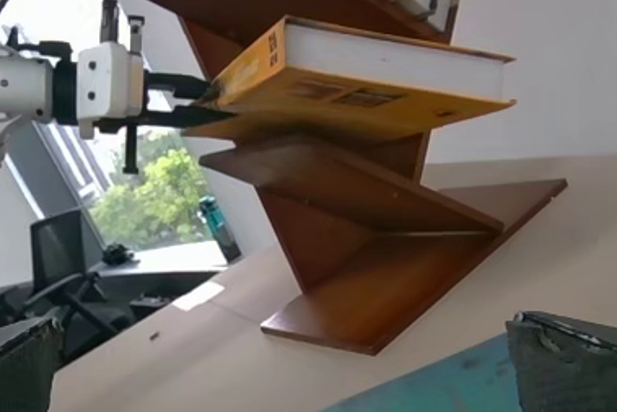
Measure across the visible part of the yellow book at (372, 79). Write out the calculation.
Actual span ≈ 19.1 cm
Edges: (215, 79), (503, 79)
Span in pixels = 503 − 215 = 288 px
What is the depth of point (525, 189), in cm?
62.6
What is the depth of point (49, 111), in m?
0.475
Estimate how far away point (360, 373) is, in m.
0.483
